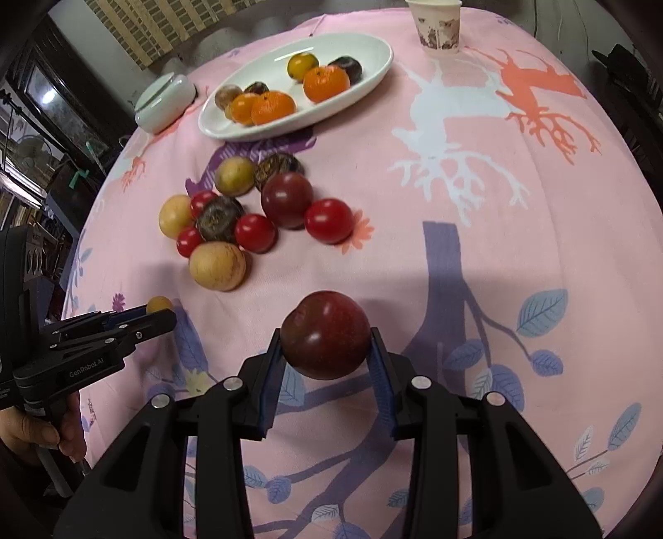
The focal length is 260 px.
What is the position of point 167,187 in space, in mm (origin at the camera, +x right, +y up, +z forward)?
(-213, 110, 274)

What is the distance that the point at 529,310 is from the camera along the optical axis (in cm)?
12.0

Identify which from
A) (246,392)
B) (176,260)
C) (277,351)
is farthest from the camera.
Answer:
(176,260)

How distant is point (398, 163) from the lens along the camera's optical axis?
0.181m

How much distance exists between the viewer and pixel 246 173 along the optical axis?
0.667ft

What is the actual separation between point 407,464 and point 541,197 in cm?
20.2

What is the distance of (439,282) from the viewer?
145mm

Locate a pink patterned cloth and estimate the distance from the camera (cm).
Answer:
(517,216), 13.7 cm

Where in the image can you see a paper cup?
[439, 27]

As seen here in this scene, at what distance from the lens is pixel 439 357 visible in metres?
0.132

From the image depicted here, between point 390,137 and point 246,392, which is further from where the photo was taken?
point 390,137

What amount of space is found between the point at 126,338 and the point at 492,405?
7.76 inches

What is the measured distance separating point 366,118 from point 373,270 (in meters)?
0.154

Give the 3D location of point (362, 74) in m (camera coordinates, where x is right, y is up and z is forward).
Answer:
(0.039, 0.230, 0.231)

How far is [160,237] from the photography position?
24.3 centimetres

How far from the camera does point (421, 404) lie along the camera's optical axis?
0.069 m

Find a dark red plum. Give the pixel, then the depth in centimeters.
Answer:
[325,339], 9.3 centimeters

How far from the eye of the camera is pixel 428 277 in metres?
0.148

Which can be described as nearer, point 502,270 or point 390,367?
point 390,367
